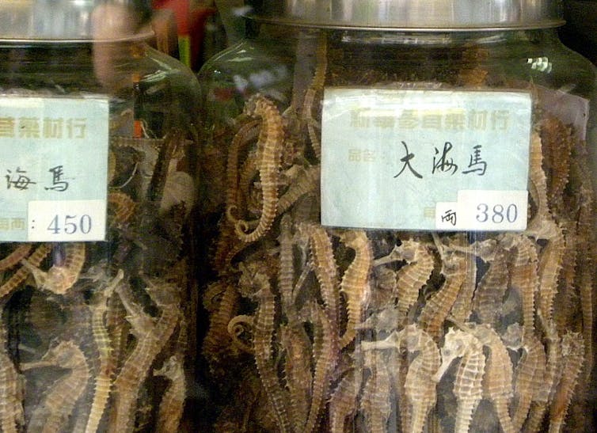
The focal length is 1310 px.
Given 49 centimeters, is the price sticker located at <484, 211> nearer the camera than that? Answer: Nope.
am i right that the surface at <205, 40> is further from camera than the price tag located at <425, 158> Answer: Yep.
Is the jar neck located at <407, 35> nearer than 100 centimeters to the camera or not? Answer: Yep.
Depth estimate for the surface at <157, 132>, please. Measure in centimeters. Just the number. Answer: 72.6
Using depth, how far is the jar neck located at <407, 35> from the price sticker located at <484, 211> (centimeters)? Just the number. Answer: 9.8
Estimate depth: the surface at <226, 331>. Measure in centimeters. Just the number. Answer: 72.0
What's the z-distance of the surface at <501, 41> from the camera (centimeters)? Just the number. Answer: 70.3
